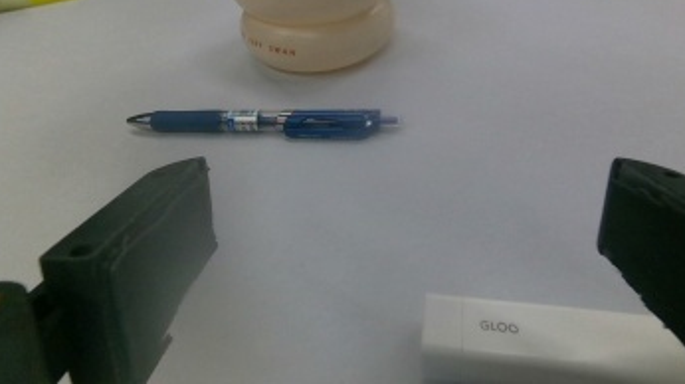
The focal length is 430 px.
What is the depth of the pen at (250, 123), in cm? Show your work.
Actual size ~ 14.7 cm
Edge pixels: (129, 123), (398, 123)
Size in the image = 398 - 129 = 269 px
Distance from the camera = focal length * actual size / size in the image = 430 * 14.7 / 269 = 23.5 cm
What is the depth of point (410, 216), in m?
0.179
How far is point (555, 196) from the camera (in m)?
0.182
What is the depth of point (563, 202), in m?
0.179
